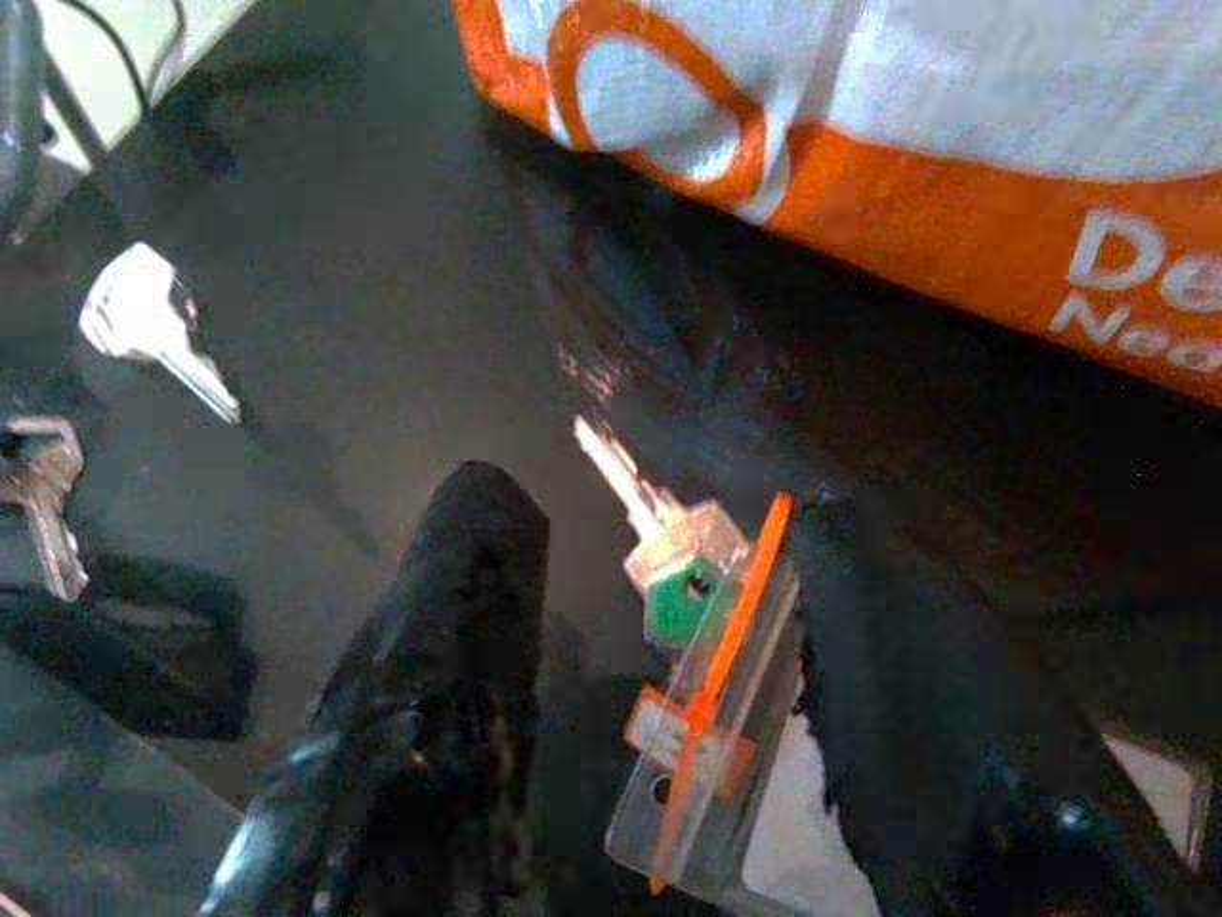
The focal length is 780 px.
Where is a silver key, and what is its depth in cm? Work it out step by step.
Location: (35, 482)
Opposite edges: (40, 416), (45, 581)
Size in the image = √((45 - 40)² + (581 - 416)²) = 165 px
Real size ≈ 3.6 cm
Distance from the camera = focal length × real size / size in the image = 780 × 3.6 / 165 = 17.0 cm
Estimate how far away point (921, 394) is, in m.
0.172
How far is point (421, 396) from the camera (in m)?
0.175
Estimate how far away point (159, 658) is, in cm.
15.8
